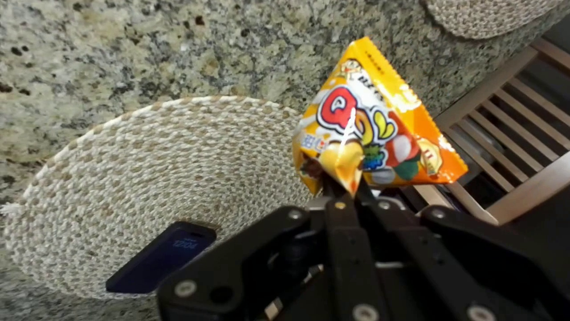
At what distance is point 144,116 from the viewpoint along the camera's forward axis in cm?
28.5

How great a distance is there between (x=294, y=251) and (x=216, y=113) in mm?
222

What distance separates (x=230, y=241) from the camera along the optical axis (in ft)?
0.345

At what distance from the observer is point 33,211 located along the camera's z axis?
30.1cm

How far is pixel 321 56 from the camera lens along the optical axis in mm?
327

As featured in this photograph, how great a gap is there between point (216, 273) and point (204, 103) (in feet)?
0.770

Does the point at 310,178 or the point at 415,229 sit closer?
the point at 415,229

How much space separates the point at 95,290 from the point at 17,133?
0.853 feet

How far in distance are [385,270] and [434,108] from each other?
18.08 inches

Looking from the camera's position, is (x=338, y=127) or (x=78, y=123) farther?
(x=78, y=123)

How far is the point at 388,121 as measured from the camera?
146mm

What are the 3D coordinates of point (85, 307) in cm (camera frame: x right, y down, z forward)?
(-27.6, 20.0, 44.8)

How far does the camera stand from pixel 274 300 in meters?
0.114

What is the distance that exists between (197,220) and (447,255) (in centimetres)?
36.4

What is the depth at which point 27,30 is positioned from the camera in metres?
0.208

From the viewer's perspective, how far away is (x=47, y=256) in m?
0.346

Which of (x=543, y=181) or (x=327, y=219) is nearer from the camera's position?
(x=327, y=219)

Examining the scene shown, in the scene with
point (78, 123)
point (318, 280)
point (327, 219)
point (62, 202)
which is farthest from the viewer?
point (62, 202)

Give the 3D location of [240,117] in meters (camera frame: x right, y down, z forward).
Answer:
(-0.048, -0.045, 0.332)

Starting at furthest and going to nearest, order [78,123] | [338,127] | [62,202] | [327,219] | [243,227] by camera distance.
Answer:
[243,227] > [62,202] > [78,123] > [338,127] > [327,219]

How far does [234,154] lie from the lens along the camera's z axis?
0.363 metres

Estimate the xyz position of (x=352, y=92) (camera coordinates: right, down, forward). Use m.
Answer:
(0.030, -0.031, 0.149)

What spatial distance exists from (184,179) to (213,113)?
0.289ft
